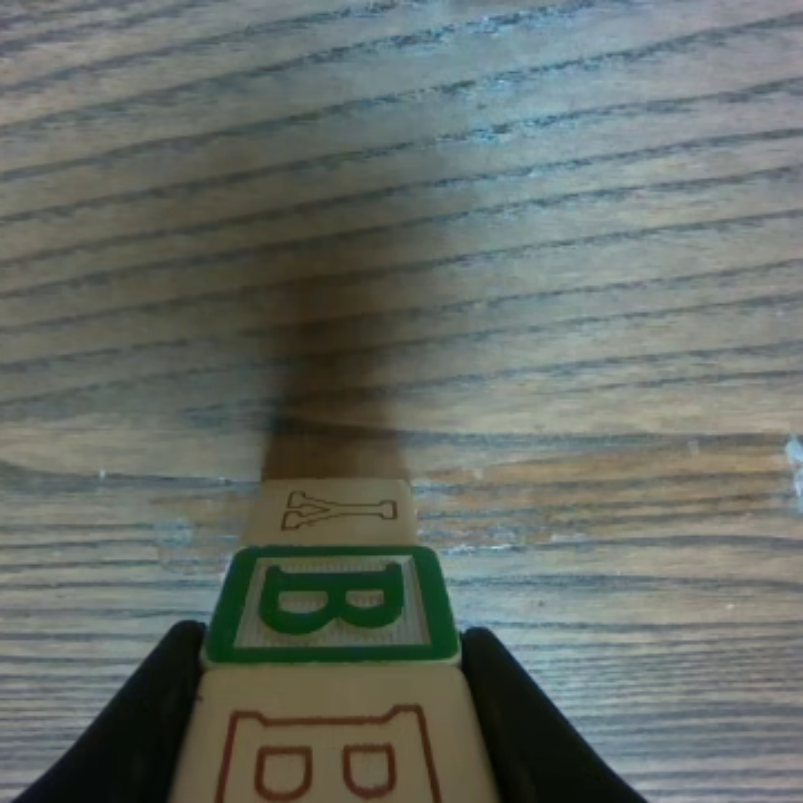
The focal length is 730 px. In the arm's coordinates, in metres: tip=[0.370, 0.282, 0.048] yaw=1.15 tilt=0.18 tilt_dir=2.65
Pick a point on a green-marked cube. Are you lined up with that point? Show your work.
Green-marked cube: at (320, 603)
Spot straight below the gripper: (352, 509)
Offset right in the image ≈ -0.005 m
Offset up in the image ≈ 0.011 m (measured in the arm's xy plane; from this camera angle, the point appears below the landing spot)
Image right, in the arm's axes = (cos(yaw), sin(yaw)) = (cos(1.15), sin(1.15)) = (0.408, 0.913)
Image up, in the arm's axes = (-sin(yaw), cos(yaw)) = (-0.913, 0.408)
Move = offset right × image right + offset up × image up = -0.005 × (0.408, 0.913) + 0.011 × (-0.913, 0.408) = (-0.012, 0.000) m
New position = tip + move = (0.370, 0.282) + (-0.012, 0.000) = (0.358, 0.282) m
Length of the move = √((-0.012)² + 0.000²) = 0.012 m
Lined up (within 0.02 m)? 0.012 < 0.02, so yes
